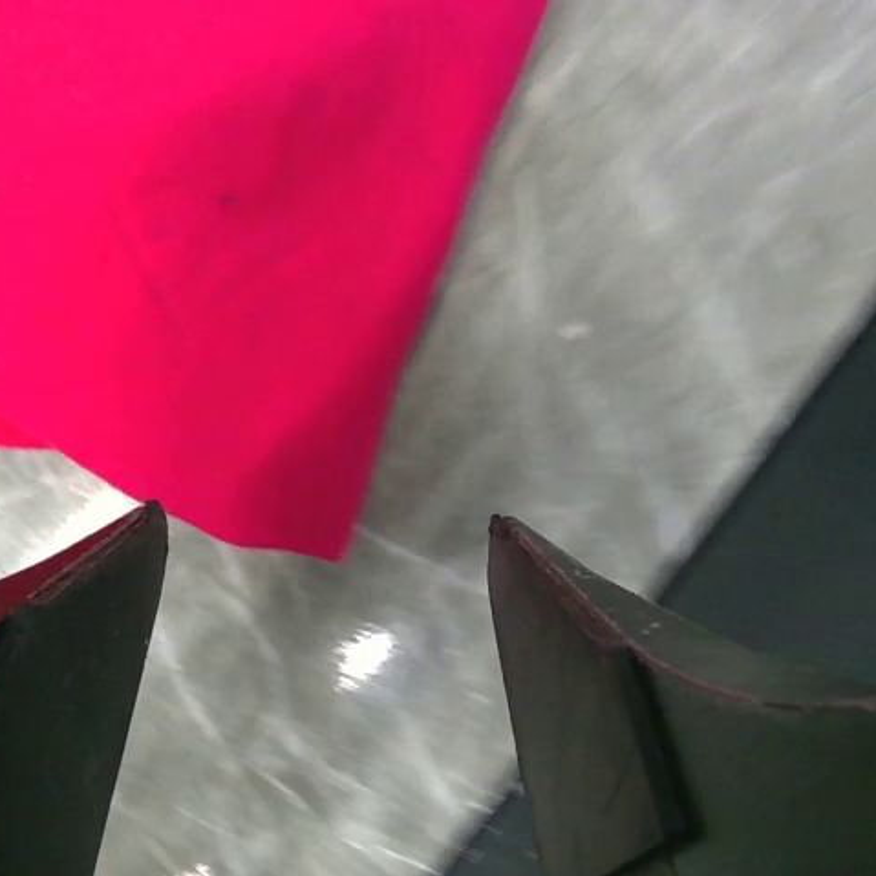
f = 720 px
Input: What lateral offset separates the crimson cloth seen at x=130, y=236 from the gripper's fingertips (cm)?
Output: About 6.4 cm to the left, I think.
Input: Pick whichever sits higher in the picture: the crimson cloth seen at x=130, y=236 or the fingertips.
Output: In the picture, the crimson cloth seen at x=130, y=236 appears higher than the fingertips.
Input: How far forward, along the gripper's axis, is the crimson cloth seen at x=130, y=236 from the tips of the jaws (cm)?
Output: It's 10.7 cm.
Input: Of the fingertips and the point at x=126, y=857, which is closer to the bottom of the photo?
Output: The point at x=126, y=857 is closer to the bottom edge than the fingertips.
